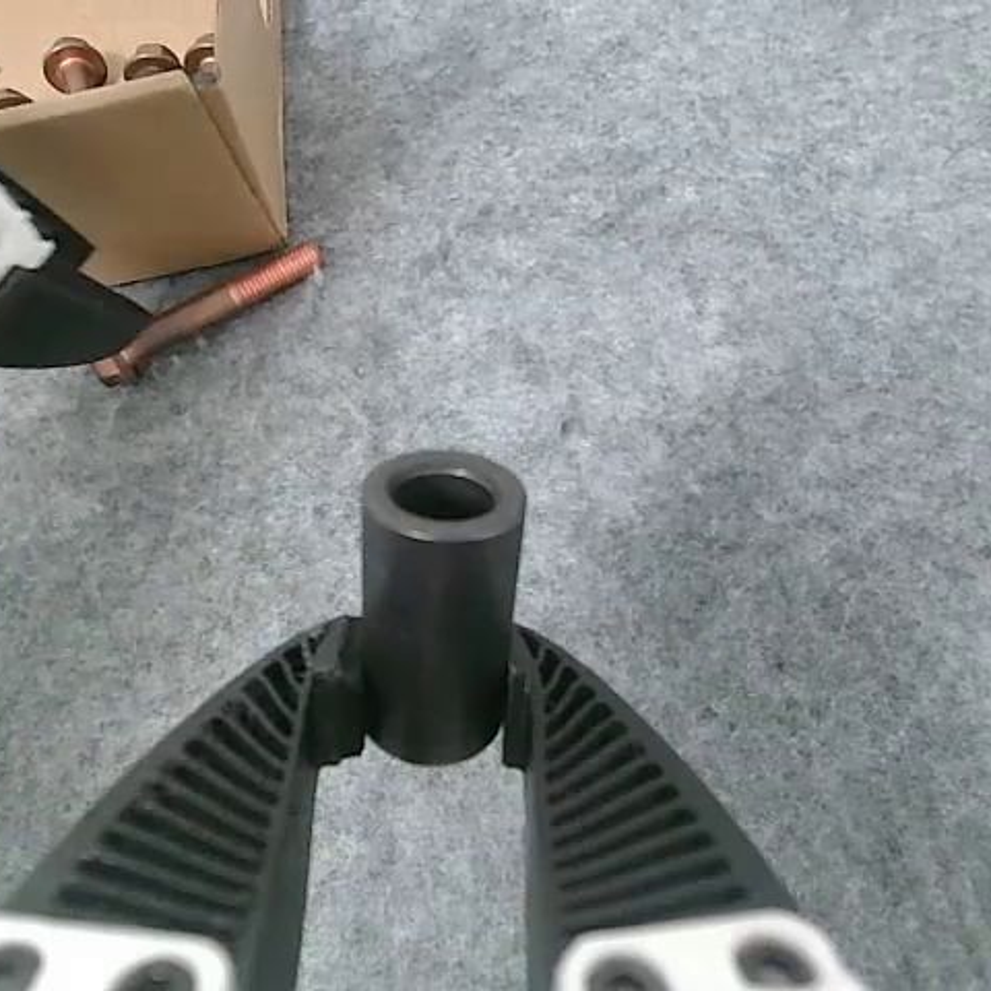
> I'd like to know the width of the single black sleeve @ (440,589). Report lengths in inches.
Approx. 0.7 in
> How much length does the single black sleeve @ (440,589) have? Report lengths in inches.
Approx. 1.6 in
